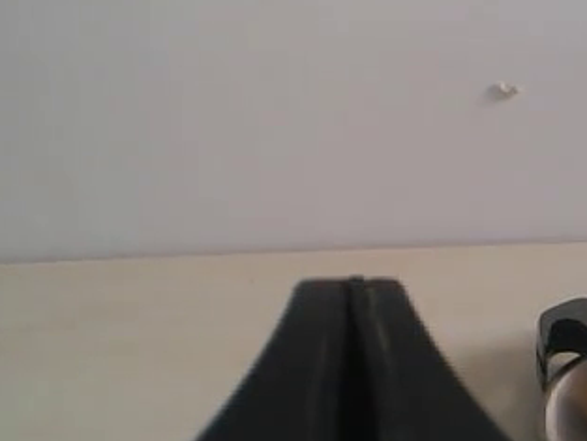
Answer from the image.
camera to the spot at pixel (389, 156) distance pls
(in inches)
26.7 in
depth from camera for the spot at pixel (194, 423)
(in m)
0.523 m
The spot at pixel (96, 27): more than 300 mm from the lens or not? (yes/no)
yes
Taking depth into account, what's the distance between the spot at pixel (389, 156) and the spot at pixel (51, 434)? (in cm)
29.9 cm
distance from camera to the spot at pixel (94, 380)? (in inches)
22.3 in
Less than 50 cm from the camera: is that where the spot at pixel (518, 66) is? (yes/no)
no
